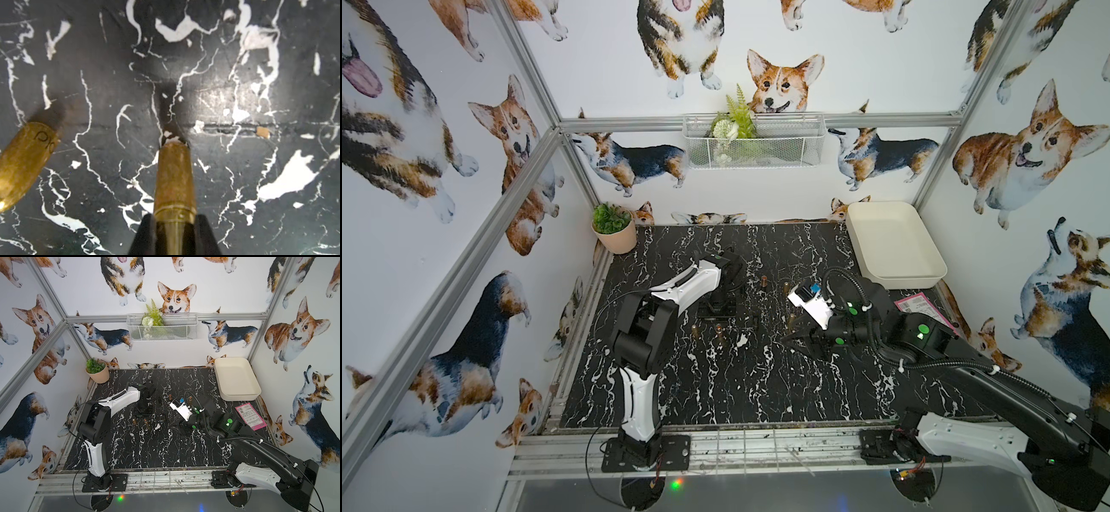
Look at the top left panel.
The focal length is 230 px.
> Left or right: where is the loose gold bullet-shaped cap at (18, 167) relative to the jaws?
Left, that's it.
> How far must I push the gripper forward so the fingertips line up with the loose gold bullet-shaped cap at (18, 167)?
1.5 centimeters or so.
